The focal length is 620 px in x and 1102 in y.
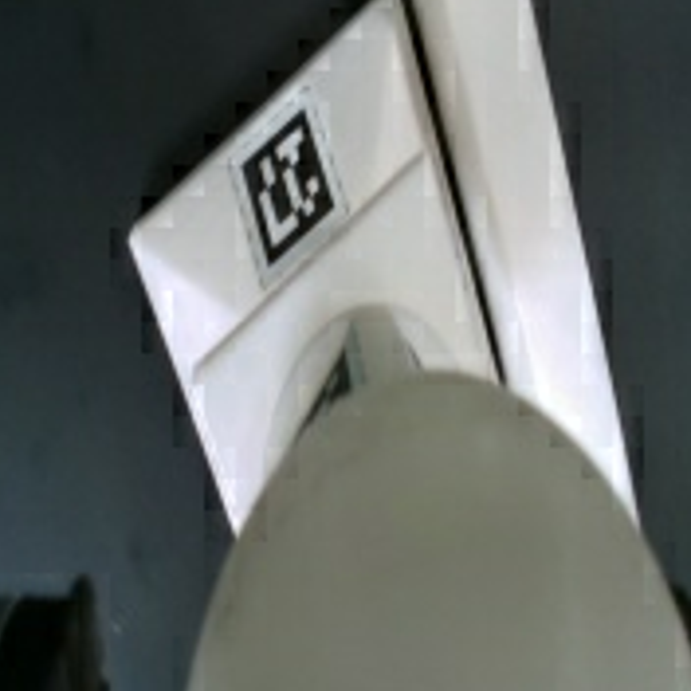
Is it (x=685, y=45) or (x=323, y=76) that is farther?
(x=685, y=45)

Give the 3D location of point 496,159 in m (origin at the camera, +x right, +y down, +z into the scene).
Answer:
(0.039, -0.027, 0.162)

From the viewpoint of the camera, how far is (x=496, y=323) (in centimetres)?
18.5

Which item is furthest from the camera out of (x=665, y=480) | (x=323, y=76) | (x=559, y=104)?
(x=665, y=480)

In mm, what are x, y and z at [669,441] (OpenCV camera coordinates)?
(113, 19, 221)

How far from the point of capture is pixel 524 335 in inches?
6.79

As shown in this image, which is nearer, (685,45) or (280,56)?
(280,56)

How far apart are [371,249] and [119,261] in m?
0.08

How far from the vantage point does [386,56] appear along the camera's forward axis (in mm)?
170

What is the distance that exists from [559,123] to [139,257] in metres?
0.13

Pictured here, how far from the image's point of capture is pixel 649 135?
0.658ft

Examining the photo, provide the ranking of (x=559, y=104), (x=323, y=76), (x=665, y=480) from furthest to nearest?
(x=665, y=480)
(x=559, y=104)
(x=323, y=76)

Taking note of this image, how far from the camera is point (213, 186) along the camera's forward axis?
6.70 inches

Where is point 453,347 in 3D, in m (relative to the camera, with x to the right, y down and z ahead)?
(0.024, 0.000, 0.138)

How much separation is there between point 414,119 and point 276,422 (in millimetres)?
70

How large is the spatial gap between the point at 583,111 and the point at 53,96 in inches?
6.17

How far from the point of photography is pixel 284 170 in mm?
171

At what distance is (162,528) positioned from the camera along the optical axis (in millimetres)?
193

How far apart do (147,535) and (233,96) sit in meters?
0.08

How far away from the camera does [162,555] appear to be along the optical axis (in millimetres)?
194

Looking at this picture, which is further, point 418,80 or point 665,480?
point 665,480

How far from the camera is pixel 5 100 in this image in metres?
0.17
